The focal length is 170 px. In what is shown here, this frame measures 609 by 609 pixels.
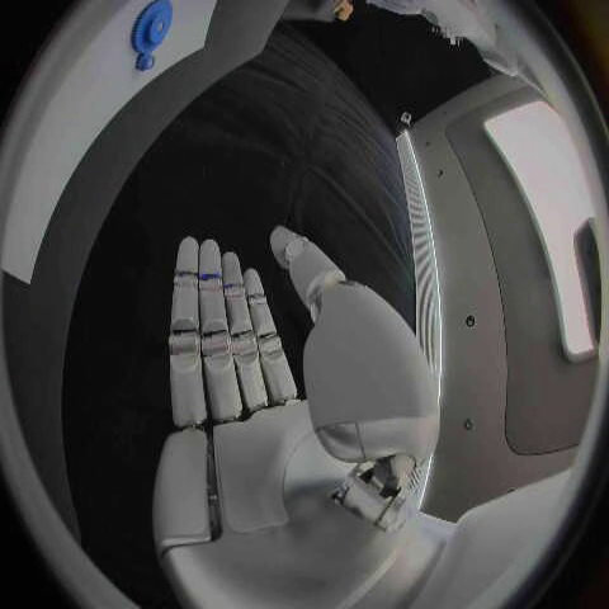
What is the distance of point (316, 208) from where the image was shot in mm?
767

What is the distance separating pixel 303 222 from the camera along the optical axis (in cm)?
71.9

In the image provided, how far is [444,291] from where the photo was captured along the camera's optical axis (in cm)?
112.9

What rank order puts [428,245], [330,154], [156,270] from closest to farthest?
[156,270], [330,154], [428,245]

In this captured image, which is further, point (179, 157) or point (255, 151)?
point (255, 151)

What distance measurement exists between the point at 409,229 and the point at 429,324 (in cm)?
71.3

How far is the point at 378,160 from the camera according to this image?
124.8cm

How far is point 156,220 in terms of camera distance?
1.293 ft

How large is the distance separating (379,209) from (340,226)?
48.8 centimetres

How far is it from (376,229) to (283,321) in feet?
2.680

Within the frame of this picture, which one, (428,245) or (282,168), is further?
(428,245)

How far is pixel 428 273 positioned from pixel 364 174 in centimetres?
83.9

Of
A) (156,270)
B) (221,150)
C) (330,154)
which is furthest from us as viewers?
(330,154)

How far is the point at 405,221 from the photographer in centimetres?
131.2

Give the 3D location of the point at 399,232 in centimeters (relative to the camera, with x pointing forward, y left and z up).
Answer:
(119.3, -79.1, 45.9)

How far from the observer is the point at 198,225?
47.7 cm

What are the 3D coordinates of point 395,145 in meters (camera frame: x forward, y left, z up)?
(1.673, -1.249, 1.671)

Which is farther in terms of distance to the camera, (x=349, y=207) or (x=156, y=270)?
(x=349, y=207)

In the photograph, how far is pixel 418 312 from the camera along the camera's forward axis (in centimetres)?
113.2

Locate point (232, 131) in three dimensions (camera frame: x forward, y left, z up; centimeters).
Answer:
(55.8, 28.4, 59.2)

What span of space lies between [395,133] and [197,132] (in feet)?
8.866

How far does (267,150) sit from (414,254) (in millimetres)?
1307

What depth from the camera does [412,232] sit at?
132.0 centimetres
